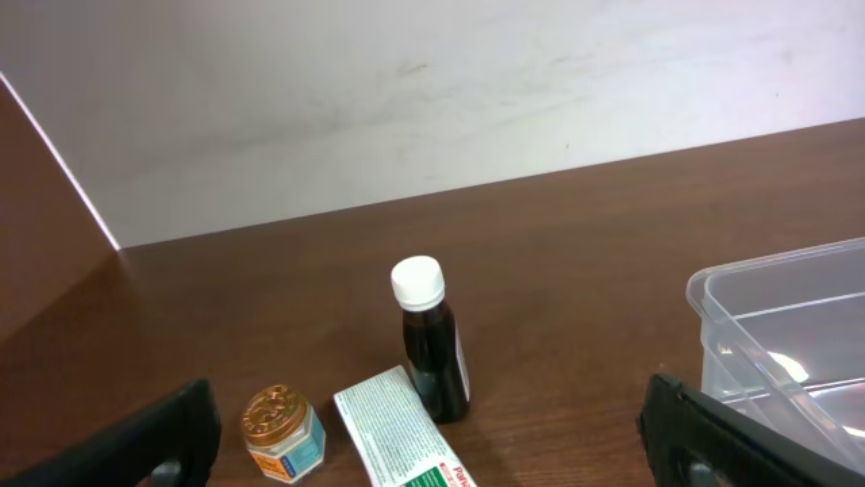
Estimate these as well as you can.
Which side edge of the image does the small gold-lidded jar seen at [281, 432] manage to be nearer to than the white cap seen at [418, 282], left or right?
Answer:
left
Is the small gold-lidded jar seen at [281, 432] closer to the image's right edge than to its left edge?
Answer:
no
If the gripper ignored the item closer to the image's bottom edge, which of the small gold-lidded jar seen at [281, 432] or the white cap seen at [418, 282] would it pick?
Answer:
the white cap
